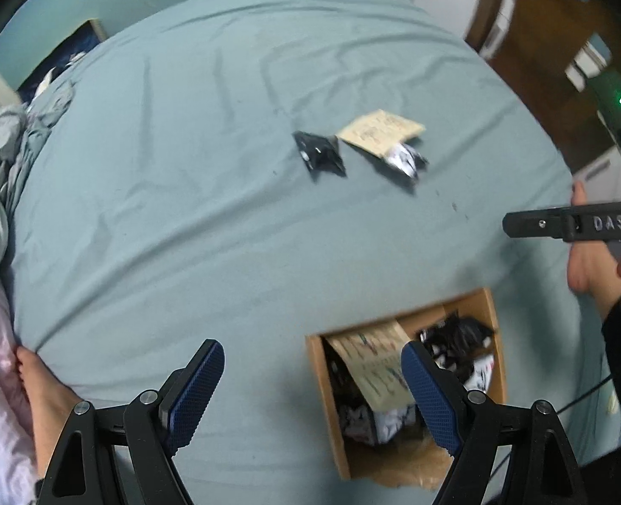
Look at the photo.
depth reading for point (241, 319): 25.1 centimeters
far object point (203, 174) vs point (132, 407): point (203, 174)
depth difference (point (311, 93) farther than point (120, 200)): 5.6 centimeters
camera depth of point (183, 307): 25.0 centimeters
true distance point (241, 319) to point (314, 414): 12.3 centimeters
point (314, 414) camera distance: 22.7 centimeters
